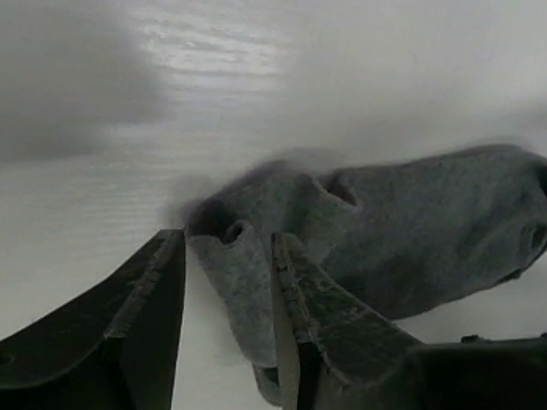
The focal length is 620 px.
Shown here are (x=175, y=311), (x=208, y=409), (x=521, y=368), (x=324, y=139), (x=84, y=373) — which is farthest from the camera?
(x=208, y=409)

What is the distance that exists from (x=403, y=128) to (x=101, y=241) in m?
0.109

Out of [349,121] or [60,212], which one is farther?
[349,121]

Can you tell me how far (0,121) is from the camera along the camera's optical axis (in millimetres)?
147

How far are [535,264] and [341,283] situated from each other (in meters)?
0.132

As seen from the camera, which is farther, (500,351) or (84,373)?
(84,373)

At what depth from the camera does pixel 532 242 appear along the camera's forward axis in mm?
281

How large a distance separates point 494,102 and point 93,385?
203 mm

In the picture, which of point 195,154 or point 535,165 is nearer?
point 195,154

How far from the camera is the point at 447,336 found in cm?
31.8

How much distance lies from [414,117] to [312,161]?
1.63 inches

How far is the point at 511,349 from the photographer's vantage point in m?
0.035

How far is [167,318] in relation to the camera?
4.74 inches

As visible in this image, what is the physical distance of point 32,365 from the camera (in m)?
0.070

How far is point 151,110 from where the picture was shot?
0.165 m

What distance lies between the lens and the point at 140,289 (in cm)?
10.3

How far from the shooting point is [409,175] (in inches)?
8.99

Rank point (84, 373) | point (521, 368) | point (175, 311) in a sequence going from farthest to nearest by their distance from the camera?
point (175, 311)
point (84, 373)
point (521, 368)

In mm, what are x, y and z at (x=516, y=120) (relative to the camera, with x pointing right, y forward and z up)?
(96, 245, 34)

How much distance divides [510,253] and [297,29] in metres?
0.159

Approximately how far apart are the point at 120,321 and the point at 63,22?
0.083 meters

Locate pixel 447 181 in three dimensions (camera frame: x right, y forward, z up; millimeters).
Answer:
(67, 239, 9)

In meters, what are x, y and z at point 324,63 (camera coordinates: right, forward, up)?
(0.015, 0.184, 0.043)
